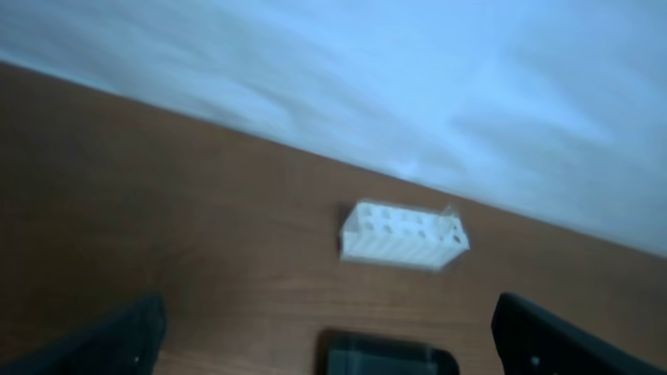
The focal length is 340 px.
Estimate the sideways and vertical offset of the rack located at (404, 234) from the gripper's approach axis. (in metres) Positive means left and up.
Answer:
[-0.094, -0.213]
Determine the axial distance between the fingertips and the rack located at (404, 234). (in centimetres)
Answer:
35.5
